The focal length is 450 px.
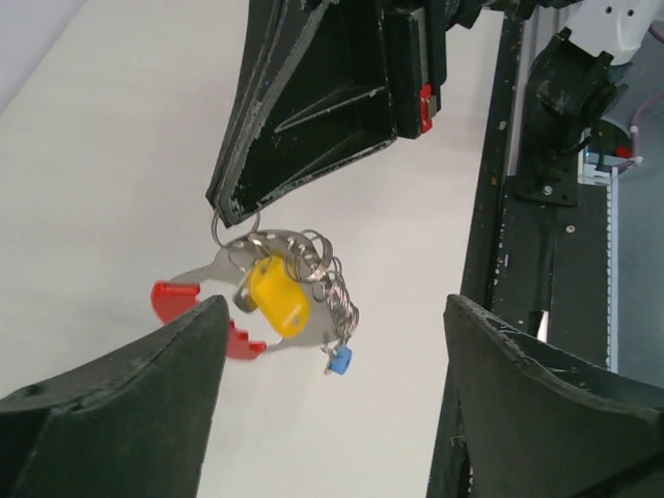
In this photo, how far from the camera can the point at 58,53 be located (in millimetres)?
727

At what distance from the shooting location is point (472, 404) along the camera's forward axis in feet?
0.410

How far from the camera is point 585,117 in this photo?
0.469 metres

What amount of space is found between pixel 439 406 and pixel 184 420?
37.6 centimetres

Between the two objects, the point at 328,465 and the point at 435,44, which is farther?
the point at 328,465

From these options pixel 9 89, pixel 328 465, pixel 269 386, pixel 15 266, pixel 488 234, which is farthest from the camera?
pixel 9 89

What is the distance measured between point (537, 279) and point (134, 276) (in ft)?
1.525

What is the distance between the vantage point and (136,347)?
0.331ft

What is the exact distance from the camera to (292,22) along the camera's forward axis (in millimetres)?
154

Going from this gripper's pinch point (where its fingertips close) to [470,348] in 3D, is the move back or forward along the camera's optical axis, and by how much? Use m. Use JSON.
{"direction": "back", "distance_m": 0.023}

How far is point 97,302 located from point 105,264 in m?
0.049

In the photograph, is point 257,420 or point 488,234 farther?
point 488,234

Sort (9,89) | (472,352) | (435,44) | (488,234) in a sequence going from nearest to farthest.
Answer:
(472,352) < (435,44) < (488,234) < (9,89)

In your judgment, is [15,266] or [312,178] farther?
[15,266]

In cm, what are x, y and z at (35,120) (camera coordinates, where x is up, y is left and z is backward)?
(19.0, 43.9, -66.4)

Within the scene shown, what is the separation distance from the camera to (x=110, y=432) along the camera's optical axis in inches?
3.10

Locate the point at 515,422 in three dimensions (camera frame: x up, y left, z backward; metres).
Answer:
(-0.038, -0.040, -0.095)

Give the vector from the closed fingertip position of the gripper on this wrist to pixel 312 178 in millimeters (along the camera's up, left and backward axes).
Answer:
(46, 9, -29)

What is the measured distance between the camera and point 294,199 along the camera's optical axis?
22.11 inches

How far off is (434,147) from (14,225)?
557 mm

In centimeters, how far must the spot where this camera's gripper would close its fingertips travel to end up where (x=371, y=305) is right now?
34.9

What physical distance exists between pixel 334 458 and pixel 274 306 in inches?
11.92

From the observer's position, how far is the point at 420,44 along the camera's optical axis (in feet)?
0.547

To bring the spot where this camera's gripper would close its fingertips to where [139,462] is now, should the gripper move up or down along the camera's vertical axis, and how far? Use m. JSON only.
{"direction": "down", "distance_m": 0.025}

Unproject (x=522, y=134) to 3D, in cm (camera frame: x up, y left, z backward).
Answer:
(14.6, -24.3, -56.2)

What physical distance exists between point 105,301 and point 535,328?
1.585 ft

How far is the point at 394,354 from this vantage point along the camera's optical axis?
46.7cm
